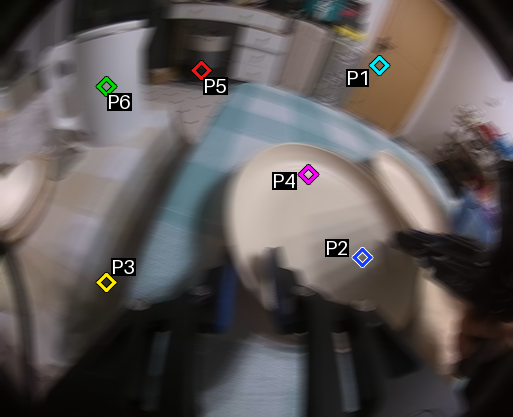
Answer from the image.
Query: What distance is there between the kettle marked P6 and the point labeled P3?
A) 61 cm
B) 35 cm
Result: B) 35 cm
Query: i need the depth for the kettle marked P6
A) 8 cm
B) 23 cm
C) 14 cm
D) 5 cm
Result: B) 23 cm
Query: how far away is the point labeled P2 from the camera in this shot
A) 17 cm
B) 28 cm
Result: A) 17 cm
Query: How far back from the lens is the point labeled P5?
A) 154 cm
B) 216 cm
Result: A) 154 cm
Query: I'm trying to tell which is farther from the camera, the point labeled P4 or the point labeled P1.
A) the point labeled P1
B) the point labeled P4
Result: A) the point labeled P1
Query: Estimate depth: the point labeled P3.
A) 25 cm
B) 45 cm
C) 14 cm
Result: A) 25 cm
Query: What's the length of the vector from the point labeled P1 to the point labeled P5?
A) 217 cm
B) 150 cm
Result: A) 217 cm
